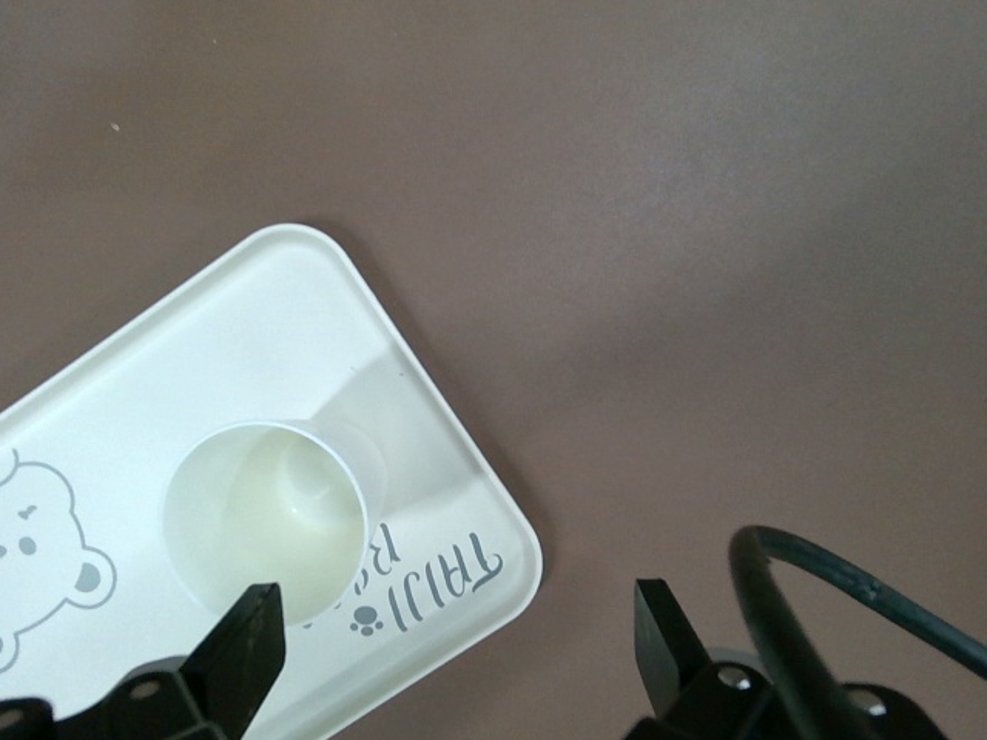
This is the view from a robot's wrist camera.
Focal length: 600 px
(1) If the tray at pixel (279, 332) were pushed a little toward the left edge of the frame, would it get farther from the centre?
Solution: yes
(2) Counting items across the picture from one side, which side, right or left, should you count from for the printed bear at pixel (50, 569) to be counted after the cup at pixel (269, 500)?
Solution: right
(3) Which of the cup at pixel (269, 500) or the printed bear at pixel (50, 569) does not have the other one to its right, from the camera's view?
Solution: the cup
